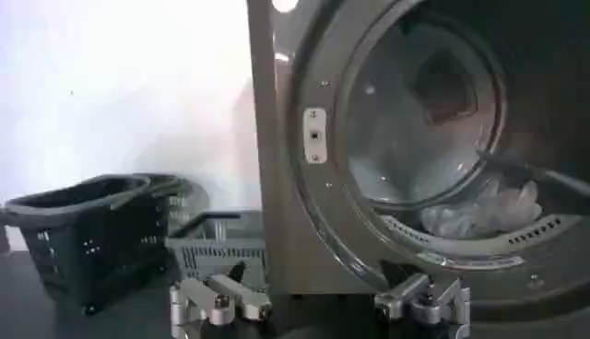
Query: Can you tell how far point (501, 21) is from the camera, in cm?
Result: 6.6
Query: Which is the closer of the two, point (234, 144) or point (103, 227)?
Result: point (103, 227)
Query: Looking at this photo, is point (262, 46) or point (74, 240) farther from where the picture was taken?
Result: point (74, 240)
Query: Quick check: how far is point (74, 240) from point (501, 21), in cm?
Result: 10.8
Query: So how far away from us is point (470, 42) in this picture, in cm?
Result: 7.6
